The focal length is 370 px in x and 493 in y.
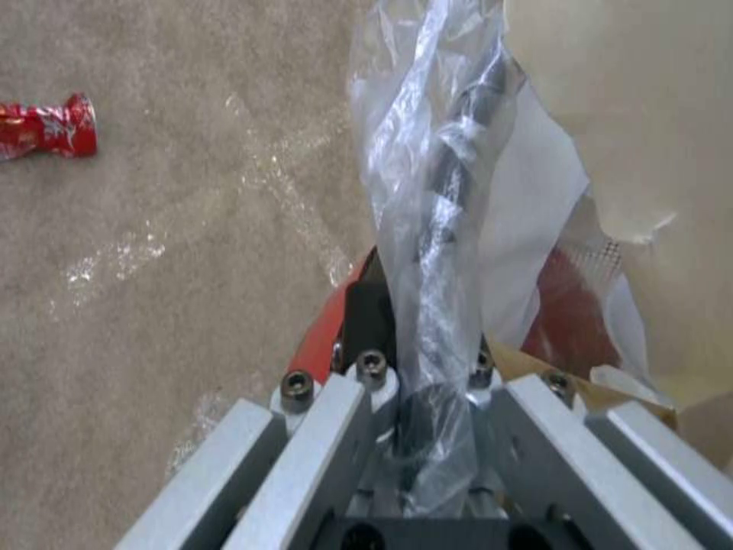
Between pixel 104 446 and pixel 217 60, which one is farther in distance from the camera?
pixel 217 60

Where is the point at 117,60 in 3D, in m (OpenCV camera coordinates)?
(-0.363, -0.231, 0.536)

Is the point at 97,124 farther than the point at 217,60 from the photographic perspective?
No

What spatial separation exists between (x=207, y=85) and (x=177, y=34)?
9.1cm

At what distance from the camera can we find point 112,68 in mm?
529

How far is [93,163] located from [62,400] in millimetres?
227

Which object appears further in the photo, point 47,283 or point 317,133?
point 317,133

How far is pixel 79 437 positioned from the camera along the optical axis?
0.370m

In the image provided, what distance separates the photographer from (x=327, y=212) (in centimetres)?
55.6

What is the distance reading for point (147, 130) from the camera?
510 mm

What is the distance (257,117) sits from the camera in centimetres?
57.7

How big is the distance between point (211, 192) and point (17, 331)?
9.22 inches

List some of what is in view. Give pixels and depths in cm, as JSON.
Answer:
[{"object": "red crushed can", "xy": [46, 130], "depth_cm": 44.8}]

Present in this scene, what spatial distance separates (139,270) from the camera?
0.442 meters

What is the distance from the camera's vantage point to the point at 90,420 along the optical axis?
37.8cm

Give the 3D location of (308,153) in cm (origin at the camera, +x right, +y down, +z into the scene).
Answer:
(-9.2, -14.0, 58.4)

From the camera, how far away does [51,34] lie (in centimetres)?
52.0

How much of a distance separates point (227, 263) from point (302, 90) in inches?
10.92
